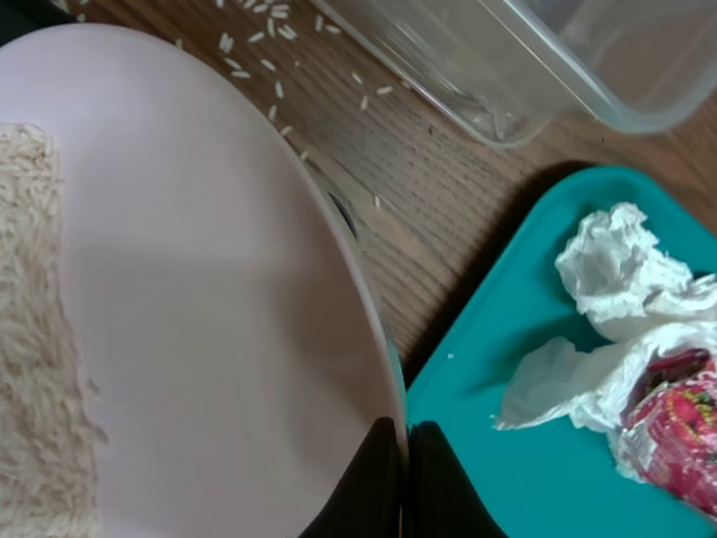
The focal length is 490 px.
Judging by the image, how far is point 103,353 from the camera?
0.14 metres

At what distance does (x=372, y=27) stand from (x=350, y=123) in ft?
0.13

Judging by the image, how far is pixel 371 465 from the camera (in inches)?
2.83

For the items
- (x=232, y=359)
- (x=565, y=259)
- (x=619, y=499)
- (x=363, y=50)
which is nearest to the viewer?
(x=232, y=359)

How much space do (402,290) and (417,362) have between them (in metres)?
0.04

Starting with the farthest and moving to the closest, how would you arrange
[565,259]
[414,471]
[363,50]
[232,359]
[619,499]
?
[619,499], [565,259], [363,50], [232,359], [414,471]

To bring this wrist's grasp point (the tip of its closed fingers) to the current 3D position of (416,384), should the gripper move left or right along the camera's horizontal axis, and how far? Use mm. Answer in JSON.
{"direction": "right", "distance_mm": 20}

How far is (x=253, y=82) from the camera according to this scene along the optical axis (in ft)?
0.67

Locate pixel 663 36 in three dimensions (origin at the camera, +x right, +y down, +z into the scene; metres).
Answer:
(0.100, -0.077, 0.150)

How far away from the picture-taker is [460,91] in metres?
0.21

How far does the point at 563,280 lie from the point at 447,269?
5.8cm

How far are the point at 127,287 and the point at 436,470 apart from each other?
0.347 feet

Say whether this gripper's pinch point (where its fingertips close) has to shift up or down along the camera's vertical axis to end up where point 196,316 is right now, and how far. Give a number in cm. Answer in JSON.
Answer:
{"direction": "up", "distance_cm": 2.1}

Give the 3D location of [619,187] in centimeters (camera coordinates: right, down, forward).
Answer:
(12.8, -4.0, 22.6)

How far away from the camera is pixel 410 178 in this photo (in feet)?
0.73

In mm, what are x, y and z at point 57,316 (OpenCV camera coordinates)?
(-86, 14, 147)

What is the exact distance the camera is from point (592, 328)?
0.826 ft

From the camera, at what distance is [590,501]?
277mm

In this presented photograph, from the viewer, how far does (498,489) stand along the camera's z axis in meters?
0.26

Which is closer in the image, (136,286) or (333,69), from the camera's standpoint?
(136,286)

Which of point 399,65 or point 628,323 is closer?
point 399,65

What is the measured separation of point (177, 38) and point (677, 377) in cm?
28.1

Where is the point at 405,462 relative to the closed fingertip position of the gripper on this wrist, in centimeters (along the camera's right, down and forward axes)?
(-0.1, -0.2, -1.4)

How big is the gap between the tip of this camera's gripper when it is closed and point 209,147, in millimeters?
79

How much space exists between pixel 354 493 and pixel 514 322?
0.20m

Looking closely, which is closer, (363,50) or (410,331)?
(363,50)

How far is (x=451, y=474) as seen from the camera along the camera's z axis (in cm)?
6.8
